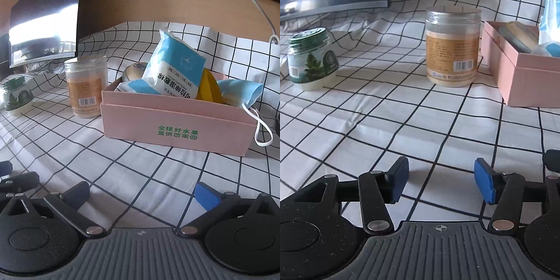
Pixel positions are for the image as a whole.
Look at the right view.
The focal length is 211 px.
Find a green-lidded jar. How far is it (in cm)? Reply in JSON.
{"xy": [311, 55], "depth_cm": 26.9}
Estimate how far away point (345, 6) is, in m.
0.427
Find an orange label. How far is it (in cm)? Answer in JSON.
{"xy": [454, 45], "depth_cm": 26.5}
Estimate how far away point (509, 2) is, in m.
0.388
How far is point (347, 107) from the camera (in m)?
0.253
